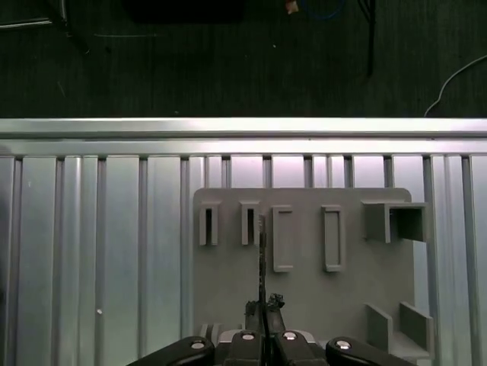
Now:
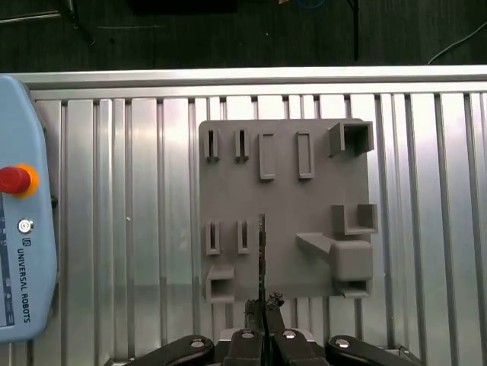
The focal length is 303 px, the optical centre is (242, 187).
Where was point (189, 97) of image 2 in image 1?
[181, 156]
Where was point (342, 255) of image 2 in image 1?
out of view
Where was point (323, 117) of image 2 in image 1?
[356, 184]
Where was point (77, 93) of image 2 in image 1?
[37, 147]
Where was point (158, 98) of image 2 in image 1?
[141, 155]
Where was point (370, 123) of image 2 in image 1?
[424, 204]
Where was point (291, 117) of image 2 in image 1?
[315, 184]
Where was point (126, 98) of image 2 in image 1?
[100, 155]
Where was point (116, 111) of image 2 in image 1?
[86, 171]
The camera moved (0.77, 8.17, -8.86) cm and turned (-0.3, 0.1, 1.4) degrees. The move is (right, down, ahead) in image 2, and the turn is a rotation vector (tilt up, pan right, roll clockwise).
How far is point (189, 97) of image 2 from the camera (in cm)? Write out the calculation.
Same point in image 1: (181, 156)
Lens distortion: small
With the camera's turn undone = (181, 156) rotated by (0.3, -0.1, -1.4) degrees = (180, 156)
Parallax in y = 156 - 97 = 59 px
Pixels from centre = 156 - 187 = -31 px
Depth = (focal length × move down - pixels from centre × move ahead) / parallax = (303 × 8.17 - (-31) × (-8.86)) / 59 = (2475.51 - 274.66) / 59 = 2200.85 / 59 = 37.3 cm
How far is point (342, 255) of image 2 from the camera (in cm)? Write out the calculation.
Same point in image 1: out of view, so can't triangulate
Depth by eye ≈ 22.8 cm
